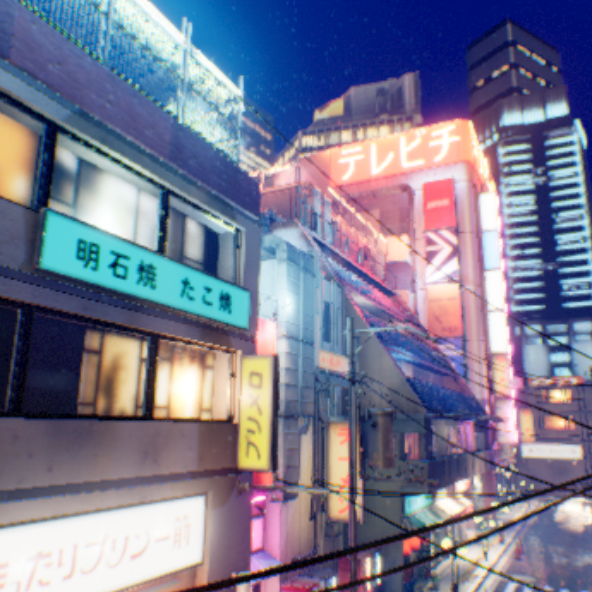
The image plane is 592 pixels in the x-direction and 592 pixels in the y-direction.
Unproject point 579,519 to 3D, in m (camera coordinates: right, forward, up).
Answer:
(22.72, 43.74, -17.86)

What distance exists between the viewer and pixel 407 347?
2955 centimetres

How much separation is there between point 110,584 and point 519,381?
62.5 metres

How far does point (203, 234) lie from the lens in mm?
13002

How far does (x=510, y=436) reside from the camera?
41.8m

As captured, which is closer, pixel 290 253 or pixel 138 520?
pixel 138 520

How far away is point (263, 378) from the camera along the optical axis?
1248 cm

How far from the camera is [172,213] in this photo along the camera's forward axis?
12063 millimetres

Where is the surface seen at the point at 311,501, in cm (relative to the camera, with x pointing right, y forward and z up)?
(55, 1893, -706)

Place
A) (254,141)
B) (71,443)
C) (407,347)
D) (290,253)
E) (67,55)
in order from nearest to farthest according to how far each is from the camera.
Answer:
(71,443) → (67,55) → (290,253) → (407,347) → (254,141)

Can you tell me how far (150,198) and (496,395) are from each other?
37997 mm

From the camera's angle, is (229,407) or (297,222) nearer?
(229,407)

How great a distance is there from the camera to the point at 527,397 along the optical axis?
63.4 metres

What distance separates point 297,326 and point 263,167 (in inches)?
2457

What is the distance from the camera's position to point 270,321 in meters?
17.3

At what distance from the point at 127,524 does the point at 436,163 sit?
1722 inches

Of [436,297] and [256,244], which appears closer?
[256,244]

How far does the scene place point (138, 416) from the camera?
389 inches

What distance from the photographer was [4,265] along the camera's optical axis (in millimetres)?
7739

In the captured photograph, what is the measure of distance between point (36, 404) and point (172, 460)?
110 inches

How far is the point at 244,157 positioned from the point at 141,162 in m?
69.2

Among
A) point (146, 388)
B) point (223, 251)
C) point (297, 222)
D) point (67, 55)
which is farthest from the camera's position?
point (297, 222)

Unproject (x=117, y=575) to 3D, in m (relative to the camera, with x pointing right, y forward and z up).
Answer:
(-2.93, 9.15, -4.60)
